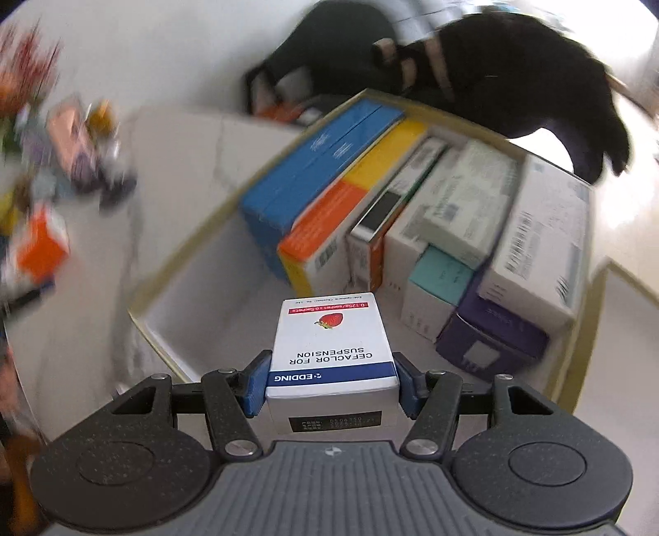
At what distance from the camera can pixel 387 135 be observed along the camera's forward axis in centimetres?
25.7

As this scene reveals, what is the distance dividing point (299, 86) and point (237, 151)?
2.771 ft

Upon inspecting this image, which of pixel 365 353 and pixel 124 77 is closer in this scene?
pixel 365 353

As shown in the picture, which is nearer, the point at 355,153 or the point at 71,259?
the point at 355,153

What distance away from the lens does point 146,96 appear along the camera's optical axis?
0.603m

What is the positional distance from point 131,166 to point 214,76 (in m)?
0.521

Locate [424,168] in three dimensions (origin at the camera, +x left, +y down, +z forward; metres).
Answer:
(-0.079, -0.102, 0.248)

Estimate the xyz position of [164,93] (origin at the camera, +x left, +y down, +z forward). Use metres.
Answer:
(0.473, -0.537, 0.647)

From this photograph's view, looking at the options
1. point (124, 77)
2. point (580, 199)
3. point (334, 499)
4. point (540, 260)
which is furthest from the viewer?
point (124, 77)

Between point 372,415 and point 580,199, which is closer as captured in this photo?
point 372,415

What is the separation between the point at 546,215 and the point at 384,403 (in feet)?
0.596

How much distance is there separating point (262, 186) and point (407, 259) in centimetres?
12.4

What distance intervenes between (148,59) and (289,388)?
89.5cm

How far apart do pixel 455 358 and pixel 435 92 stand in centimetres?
72.2

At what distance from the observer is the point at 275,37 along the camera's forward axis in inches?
32.38

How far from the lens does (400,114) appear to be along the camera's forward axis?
26.2 centimetres

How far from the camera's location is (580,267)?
15.8 centimetres

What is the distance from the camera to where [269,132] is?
432mm

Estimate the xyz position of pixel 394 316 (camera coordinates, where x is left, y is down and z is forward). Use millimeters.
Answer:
(-55, 28, 273)

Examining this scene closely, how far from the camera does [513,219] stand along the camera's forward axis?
183 millimetres

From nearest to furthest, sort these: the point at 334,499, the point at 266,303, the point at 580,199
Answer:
the point at 334,499
the point at 580,199
the point at 266,303

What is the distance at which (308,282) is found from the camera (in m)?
0.226

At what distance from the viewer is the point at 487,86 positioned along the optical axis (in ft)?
1.858
